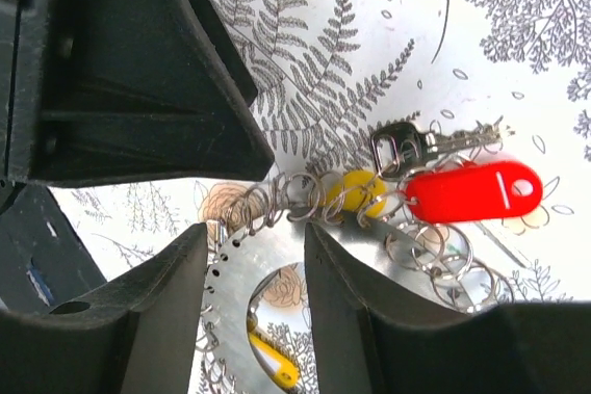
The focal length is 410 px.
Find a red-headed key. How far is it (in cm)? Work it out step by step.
Position in the image: (499, 190)
Opposite edges: (471, 165), (476, 220)
Apparent size = sqrt((476 - 471)**2 + (220 - 165)**2) = 55 px
True size ~ 2.1 cm
Depth = focal length * true size / apparent size = 410 * 2.1 / 55 = 15.7 cm
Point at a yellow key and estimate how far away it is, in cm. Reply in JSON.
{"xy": [356, 199], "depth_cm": 18.3}
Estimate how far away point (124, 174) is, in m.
0.124
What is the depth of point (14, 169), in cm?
10.5
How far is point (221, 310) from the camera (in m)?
0.230
